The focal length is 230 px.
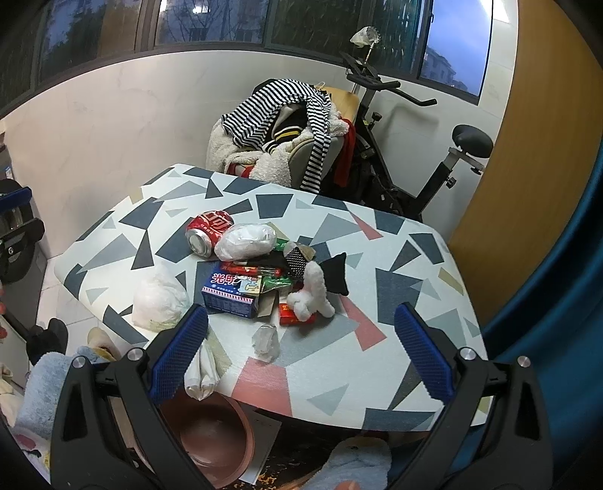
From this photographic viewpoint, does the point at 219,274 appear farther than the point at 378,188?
No

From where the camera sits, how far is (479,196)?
507 millimetres

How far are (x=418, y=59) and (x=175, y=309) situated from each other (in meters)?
1.779

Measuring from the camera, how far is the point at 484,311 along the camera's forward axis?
1.773 ft

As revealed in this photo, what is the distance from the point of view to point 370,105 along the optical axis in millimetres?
1347

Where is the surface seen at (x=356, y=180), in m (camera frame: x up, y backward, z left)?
(0.336, -1.220, -0.300)

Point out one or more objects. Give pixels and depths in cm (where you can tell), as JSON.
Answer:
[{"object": "white plush toy", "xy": [310, 294], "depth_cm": 32.6}, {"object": "crushed red can", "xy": [207, 230], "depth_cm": 42.3}, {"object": "blue box", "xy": [234, 290], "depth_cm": 34.4}, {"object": "small clear scrap", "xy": [265, 341]}, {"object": "clear plastic bag", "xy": [247, 241]}, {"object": "patterned table", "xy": [407, 297]}]

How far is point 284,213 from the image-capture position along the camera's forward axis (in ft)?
1.976

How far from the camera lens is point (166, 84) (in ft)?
2.642

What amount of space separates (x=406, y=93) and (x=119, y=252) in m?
1.562

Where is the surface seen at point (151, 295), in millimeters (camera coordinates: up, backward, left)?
(-83, -298, 233)

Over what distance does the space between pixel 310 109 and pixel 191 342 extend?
0.950 m

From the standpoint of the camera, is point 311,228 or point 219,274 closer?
point 219,274

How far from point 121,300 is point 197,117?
3.501 feet

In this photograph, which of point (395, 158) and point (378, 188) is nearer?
point (378, 188)

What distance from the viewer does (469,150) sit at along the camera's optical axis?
0.692 meters

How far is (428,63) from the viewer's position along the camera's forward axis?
0.996m

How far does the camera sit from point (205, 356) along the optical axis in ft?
0.929
